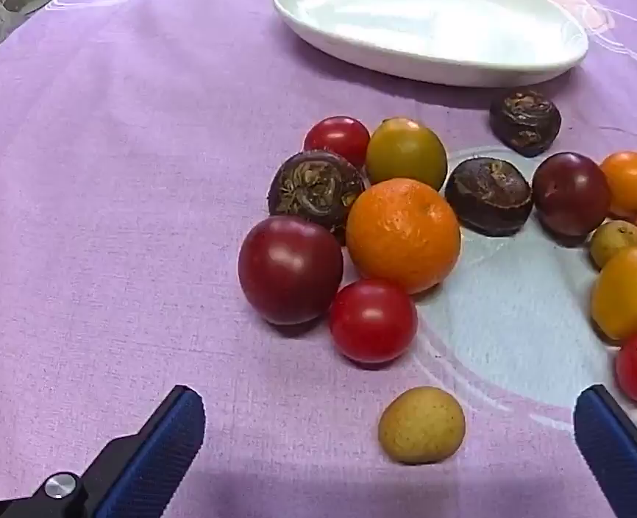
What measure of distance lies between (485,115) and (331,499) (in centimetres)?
23.5

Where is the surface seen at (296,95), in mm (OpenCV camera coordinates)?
(-16, -101, 270)

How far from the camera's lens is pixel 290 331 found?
17.3cm

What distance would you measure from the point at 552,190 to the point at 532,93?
8.8 cm

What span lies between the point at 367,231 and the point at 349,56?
153mm

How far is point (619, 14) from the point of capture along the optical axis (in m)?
0.406

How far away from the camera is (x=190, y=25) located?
0.336 m

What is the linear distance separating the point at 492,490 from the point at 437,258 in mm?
86

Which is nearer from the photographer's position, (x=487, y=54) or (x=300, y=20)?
(x=300, y=20)

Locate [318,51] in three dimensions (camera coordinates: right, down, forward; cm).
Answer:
(-0.4, -15.0, 30.5)

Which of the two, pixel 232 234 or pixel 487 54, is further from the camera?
pixel 487 54

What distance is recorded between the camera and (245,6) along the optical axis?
35.6 centimetres

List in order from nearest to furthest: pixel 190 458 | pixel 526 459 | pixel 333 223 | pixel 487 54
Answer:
pixel 190 458 → pixel 526 459 → pixel 333 223 → pixel 487 54

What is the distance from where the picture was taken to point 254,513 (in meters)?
0.132

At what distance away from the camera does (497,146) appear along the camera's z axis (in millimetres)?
243

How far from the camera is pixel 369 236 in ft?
0.536

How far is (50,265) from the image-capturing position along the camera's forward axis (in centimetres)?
19.2

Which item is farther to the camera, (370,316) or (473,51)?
(473,51)

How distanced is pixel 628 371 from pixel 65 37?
0.473m

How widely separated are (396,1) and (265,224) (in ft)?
1.032

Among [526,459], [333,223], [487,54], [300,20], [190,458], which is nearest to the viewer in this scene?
[190,458]

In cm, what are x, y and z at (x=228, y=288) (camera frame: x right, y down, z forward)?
(-3.8, 1.2, 18.5)

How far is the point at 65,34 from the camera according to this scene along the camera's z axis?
1.106 feet
